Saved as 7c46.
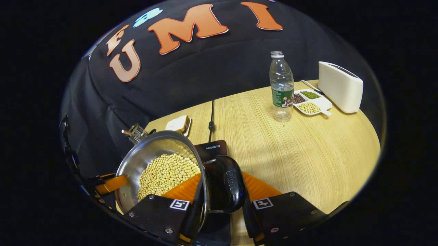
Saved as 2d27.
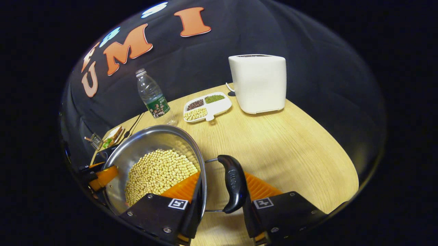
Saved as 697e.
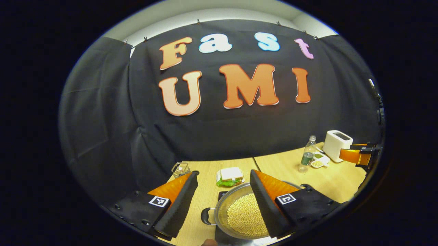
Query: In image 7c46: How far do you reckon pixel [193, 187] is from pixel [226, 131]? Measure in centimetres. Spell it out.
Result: twenty-seven centimetres
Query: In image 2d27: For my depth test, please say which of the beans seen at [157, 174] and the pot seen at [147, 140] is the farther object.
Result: the pot
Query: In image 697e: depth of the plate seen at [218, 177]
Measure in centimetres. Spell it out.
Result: fifty-five centimetres
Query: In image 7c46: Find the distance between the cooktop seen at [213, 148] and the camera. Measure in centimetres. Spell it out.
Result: twenty-five centimetres
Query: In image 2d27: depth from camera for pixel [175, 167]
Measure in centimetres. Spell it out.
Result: eighteen centimetres
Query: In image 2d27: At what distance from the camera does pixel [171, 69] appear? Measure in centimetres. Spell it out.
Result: forty-nine centimetres
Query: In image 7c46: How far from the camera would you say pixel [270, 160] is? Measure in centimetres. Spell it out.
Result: twenty-three centimetres
